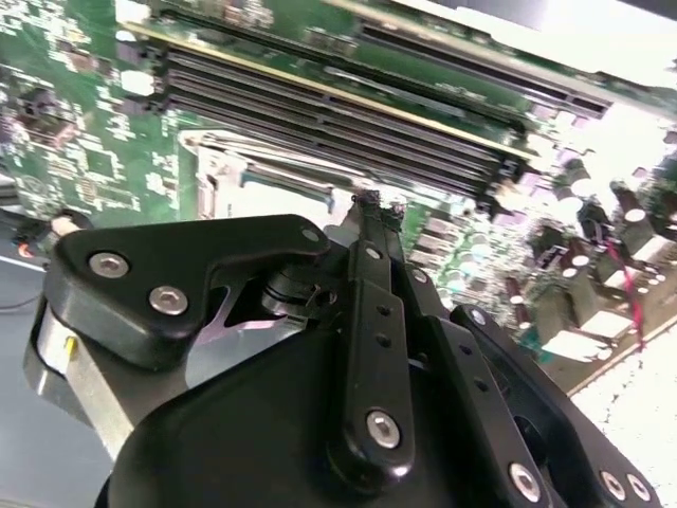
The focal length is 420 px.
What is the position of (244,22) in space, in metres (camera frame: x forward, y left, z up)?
(0.147, 0.032, 0.081)

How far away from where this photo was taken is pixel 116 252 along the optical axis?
0.076m

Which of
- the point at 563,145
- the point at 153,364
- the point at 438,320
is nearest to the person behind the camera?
the point at 153,364

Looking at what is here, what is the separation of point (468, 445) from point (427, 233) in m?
0.129

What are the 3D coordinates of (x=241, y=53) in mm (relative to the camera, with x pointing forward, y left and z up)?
(128, 29, 61)

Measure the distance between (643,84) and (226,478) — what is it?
96 mm

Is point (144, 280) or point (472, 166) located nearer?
point (144, 280)

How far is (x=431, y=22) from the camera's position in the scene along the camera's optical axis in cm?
7.8

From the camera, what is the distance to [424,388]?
0.282 ft

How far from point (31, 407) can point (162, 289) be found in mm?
194

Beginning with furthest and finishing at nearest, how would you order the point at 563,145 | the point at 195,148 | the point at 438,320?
the point at 195,148, the point at 563,145, the point at 438,320

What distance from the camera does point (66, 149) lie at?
19.8cm

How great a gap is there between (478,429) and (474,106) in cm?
12.0

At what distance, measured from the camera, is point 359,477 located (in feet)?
0.192

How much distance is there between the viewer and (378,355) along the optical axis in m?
0.077

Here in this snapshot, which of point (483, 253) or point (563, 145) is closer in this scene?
point (563, 145)

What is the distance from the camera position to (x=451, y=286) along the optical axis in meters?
0.211

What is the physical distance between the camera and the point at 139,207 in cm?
21.7

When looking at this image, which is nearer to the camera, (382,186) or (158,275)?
(158,275)

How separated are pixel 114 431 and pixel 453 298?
7.42 inches

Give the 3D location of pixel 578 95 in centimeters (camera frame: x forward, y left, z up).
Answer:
(13.7, -7.9, 5.1)

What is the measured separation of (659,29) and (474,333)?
74 mm

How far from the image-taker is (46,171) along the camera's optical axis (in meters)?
0.210
